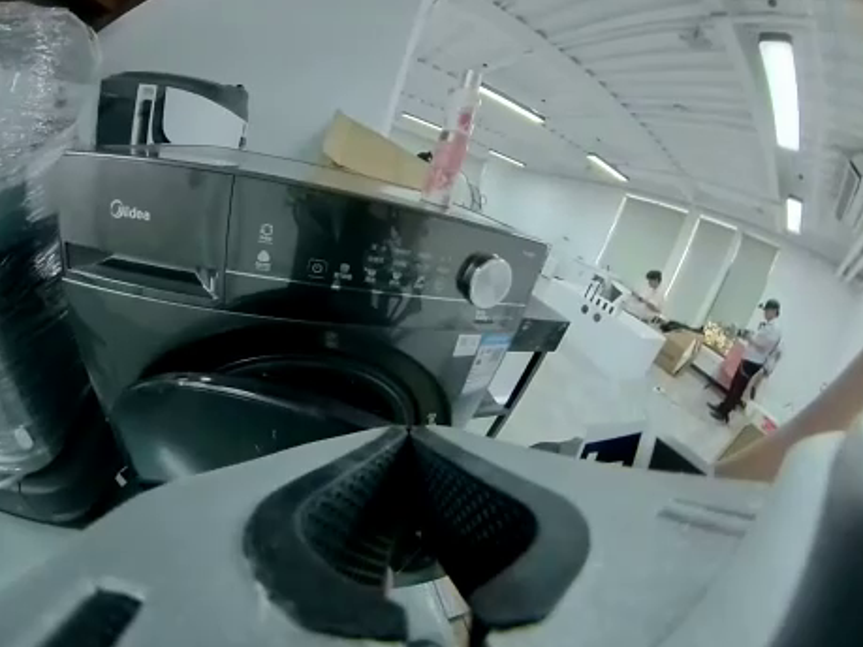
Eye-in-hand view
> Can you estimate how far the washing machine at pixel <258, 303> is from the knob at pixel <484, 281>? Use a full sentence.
The direct distance between the knob at pixel <484, 281> and the washing machine at pixel <258, 303> works out to 246 millimetres.
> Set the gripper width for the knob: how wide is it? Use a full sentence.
The physical width of the knob comes out to 63 millimetres.
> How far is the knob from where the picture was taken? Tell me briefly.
The depth at the knob is 324 millimetres.
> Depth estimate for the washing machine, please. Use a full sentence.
In this image, the depth of the washing machine is roughly 262 millimetres.
